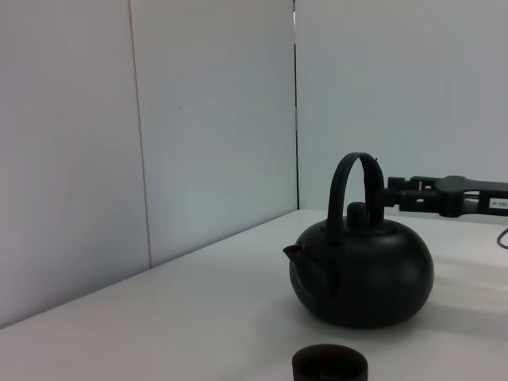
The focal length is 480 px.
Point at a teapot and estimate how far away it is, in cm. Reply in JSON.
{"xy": [365, 275], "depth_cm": 41.8}
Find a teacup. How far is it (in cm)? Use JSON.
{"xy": [330, 365], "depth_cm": 34.7}
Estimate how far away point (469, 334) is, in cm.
42.5
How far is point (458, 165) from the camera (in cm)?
82.1
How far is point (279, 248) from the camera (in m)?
0.724
